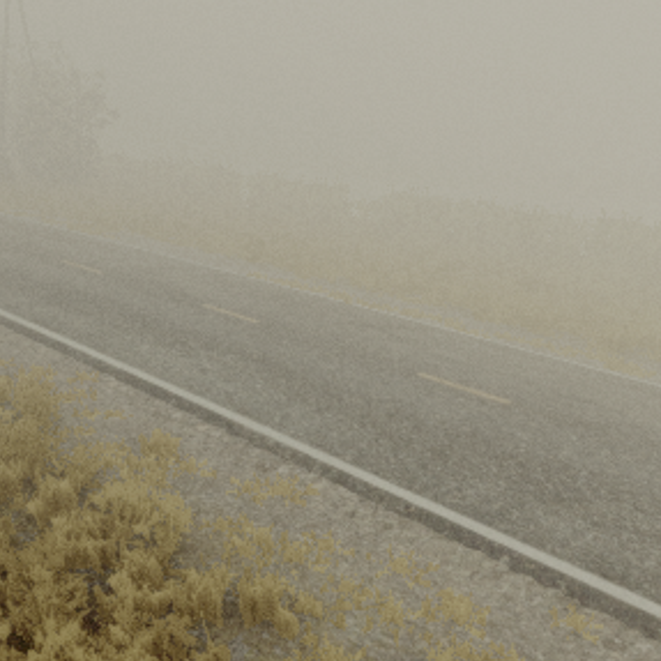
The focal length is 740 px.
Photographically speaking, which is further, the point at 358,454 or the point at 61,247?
the point at 61,247

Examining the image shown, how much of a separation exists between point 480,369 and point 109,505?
297 inches

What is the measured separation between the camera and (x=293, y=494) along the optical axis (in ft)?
27.6

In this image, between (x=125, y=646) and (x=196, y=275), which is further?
(x=196, y=275)

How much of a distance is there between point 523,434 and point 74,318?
314 inches

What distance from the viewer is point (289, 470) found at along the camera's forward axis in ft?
29.3

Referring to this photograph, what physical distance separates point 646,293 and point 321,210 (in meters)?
15.4

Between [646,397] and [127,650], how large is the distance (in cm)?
1020

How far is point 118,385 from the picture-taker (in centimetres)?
1082

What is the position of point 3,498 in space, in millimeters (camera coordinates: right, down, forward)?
(-3492, 1797, 7287)

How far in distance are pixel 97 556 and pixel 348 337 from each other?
8253 millimetres

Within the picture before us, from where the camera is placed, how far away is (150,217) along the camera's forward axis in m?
26.6

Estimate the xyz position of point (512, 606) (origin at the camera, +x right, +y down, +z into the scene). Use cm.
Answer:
(157, 251, 704)

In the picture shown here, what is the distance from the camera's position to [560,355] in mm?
15794

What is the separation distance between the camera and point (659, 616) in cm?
706

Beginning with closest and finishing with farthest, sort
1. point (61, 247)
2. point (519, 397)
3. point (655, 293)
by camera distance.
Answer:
point (519, 397)
point (61, 247)
point (655, 293)

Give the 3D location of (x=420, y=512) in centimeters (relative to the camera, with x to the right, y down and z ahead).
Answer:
(90, 198, 827)

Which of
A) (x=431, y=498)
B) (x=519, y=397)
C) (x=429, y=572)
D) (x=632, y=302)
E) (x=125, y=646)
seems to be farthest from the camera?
(x=632, y=302)

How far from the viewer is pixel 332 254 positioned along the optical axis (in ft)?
73.9

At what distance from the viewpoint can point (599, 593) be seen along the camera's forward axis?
7287 millimetres
